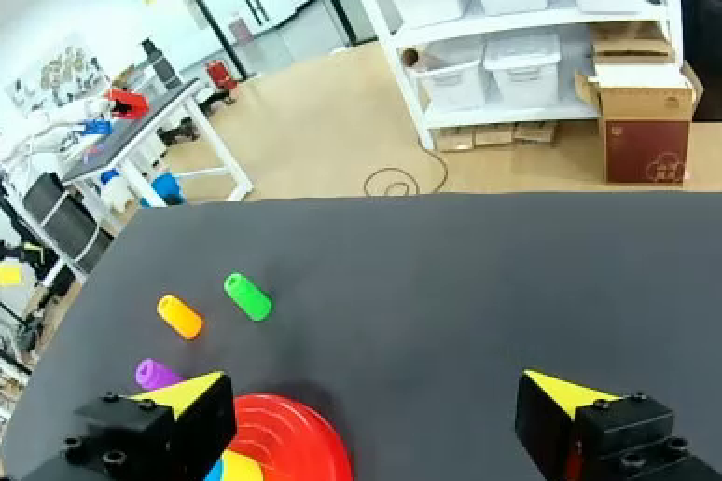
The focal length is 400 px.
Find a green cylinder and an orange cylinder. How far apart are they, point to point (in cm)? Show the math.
Green cylinder: at (247, 295), depth ≈ 40.0 cm
Orange cylinder: at (176, 314), depth ≈ 41.8 cm
Gap in the image plane ≈ 10.7 cm
Depth gap = 41.8 − 40.0 = 1.8 cm
Distance = √(gap in the image plane² + depth gap²) = √(10.7² + 1.8²) = 10.9 cm
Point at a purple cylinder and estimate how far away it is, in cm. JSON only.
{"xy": [155, 375], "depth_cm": 34.1}
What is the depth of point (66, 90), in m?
2.897
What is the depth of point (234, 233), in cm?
55.3
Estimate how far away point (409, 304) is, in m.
0.359
